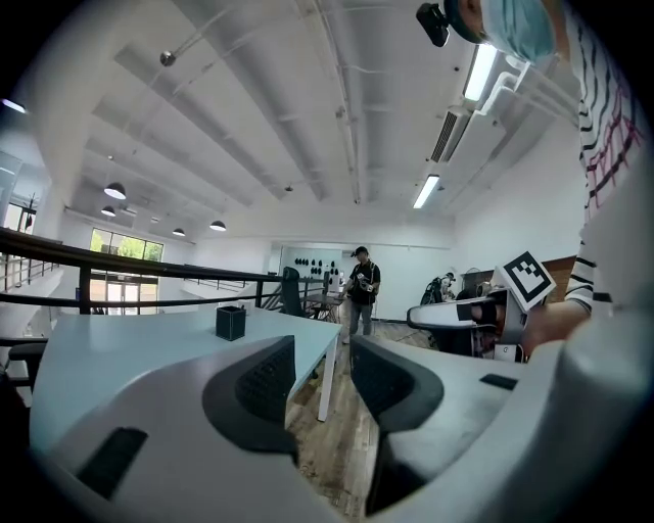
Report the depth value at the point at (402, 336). roughly 2.87 metres
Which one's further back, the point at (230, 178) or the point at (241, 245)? the point at (241, 245)
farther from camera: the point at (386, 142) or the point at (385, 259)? the point at (385, 259)
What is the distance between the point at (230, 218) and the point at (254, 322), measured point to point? roughly 6.63 metres
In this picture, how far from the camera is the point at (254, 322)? roughly 0.82 metres
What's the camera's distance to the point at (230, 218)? roughly 5.88 metres
